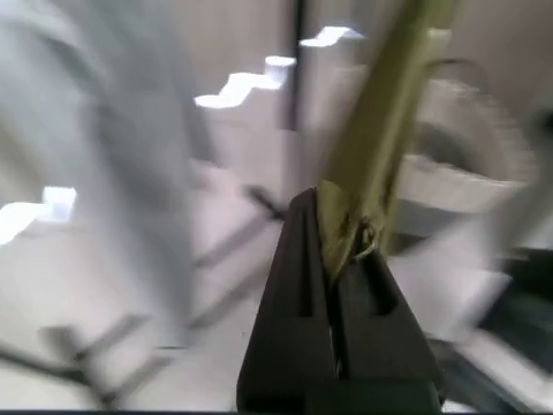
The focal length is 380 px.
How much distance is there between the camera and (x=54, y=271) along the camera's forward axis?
1125mm

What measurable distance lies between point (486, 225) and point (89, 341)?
1.268m

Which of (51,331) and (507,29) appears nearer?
(51,331)

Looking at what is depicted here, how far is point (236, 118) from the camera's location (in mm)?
1508

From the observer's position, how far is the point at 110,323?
3.413ft

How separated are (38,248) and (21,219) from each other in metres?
0.129

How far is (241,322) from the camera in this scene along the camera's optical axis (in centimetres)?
106.0

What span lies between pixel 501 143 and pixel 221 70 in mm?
1001

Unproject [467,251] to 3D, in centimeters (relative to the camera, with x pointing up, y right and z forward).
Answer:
(-14.2, 61.1, 118.1)

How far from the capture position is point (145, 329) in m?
1.029

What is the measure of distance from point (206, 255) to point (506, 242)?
96.7cm

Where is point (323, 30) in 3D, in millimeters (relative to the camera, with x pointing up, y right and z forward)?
(820, 217, 1728)

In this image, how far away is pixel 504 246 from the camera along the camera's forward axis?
1192mm

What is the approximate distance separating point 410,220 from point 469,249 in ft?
1.162

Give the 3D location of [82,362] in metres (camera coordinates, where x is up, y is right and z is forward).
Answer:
(-0.400, -0.499, 0.969)

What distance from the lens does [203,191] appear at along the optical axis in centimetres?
129.8

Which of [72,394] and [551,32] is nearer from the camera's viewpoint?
[72,394]

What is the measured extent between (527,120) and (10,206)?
1.801m

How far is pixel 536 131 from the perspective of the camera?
1.484 metres

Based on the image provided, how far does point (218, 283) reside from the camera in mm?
1119

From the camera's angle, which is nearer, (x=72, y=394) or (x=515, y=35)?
(x=72, y=394)
